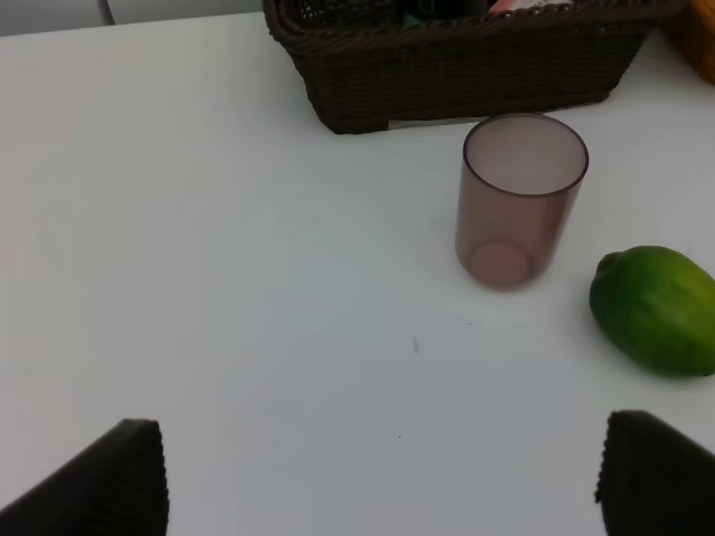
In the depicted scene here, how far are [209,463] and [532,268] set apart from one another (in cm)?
22.5

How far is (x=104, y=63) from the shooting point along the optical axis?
1.961 ft

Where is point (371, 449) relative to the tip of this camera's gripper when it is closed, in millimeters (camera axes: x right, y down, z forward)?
(1, 70, 260)

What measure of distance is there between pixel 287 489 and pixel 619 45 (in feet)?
1.24

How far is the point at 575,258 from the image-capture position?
0.46 metres

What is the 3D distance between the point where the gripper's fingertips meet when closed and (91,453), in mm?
49

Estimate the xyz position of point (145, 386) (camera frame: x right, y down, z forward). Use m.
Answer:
(-0.131, 0.069, 0.410)

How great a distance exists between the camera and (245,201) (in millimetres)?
497

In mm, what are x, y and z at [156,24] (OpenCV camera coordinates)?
(-190, -229, 630)

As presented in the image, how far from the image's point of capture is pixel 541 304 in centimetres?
44.0

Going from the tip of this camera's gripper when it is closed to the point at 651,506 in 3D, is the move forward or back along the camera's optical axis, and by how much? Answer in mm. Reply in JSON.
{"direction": "back", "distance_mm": 20}

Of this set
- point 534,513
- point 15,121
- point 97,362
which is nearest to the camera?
point 534,513

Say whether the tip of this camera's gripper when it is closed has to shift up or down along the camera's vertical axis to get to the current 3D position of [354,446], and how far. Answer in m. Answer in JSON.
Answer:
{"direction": "down", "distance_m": 0.068}

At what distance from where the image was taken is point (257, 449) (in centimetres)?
38.5

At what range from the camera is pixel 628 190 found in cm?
49.7

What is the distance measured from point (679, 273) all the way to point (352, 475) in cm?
21.2

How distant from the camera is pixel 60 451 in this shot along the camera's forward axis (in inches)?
15.22

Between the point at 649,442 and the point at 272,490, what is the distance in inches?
11.70

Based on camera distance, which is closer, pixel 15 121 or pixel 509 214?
pixel 509 214

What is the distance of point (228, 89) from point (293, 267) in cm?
19.9

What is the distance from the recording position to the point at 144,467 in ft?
0.36

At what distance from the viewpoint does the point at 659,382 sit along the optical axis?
1.320 ft

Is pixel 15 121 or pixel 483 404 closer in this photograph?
pixel 483 404

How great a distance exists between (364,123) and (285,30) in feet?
0.30

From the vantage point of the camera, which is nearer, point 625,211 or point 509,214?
point 509,214

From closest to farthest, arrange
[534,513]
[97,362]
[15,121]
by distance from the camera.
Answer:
[534,513]
[97,362]
[15,121]

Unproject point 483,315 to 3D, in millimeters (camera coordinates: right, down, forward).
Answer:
(77, 28, 435)
